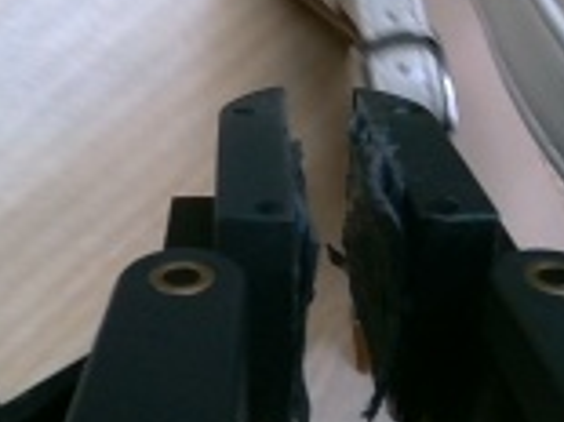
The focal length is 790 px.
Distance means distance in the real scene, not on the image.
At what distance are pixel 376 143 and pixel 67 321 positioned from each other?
0.287 ft

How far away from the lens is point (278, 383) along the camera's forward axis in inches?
3.31

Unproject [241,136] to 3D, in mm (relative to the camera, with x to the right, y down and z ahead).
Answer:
(-5, -9, 95)

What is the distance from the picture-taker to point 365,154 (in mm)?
95

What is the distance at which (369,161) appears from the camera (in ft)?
0.308

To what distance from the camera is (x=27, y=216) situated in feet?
0.510

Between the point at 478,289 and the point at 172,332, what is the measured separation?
32mm

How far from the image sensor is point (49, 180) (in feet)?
0.520

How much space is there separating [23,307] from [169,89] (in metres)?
0.057

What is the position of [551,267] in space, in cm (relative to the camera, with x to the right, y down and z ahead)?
(2.5, 0.5, 7.7)

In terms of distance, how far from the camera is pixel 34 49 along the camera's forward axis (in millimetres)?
162

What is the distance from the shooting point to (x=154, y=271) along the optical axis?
0.075 metres

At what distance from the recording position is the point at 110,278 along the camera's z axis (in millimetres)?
161

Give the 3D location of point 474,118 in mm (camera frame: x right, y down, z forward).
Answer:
(51, -25, 213)

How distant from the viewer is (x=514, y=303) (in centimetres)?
7.1

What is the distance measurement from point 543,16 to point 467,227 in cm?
6.7
